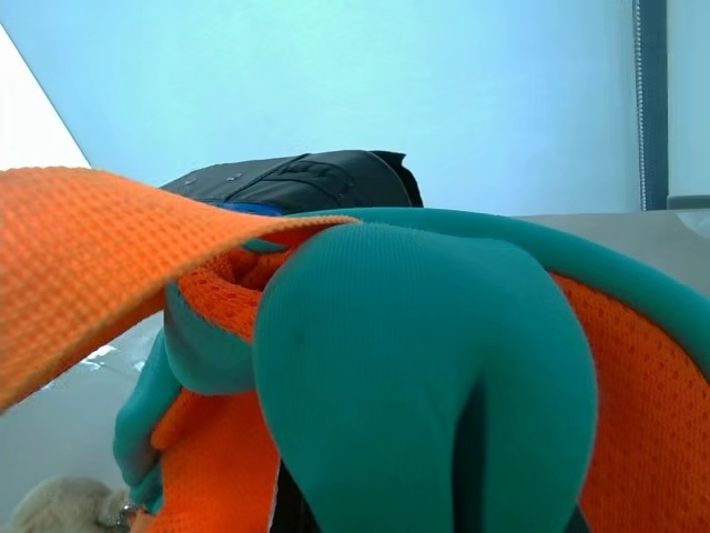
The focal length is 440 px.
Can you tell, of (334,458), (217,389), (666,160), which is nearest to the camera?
(334,458)

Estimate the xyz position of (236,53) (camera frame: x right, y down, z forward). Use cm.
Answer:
(-23.0, -43.5, 89.1)

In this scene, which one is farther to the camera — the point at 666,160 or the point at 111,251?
the point at 666,160

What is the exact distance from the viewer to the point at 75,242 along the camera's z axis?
0.06 m

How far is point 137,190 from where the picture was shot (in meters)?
0.07

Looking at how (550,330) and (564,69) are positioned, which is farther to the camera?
(564,69)

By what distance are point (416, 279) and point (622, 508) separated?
0.06 m

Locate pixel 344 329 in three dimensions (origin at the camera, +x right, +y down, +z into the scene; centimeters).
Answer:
(-0.1, 0.9, 6.1)

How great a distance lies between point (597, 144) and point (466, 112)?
0.707ft

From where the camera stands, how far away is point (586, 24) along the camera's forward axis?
616 mm

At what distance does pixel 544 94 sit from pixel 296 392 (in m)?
0.76

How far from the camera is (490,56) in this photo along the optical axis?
0.69m

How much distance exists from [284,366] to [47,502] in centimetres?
26.4

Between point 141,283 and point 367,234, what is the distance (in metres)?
0.03

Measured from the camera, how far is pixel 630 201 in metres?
0.71

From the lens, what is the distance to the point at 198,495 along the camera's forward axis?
0.356 feet

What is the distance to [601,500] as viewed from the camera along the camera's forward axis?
0.08m

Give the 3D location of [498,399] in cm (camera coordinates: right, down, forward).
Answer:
(2.1, 1.8, 6.0)

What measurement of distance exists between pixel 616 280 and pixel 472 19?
71.9 cm

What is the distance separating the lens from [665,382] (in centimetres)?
7.7

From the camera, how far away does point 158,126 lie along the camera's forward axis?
3.804 ft

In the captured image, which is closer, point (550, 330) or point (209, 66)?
point (550, 330)

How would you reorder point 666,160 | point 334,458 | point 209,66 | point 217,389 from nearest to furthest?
point 334,458
point 217,389
point 666,160
point 209,66
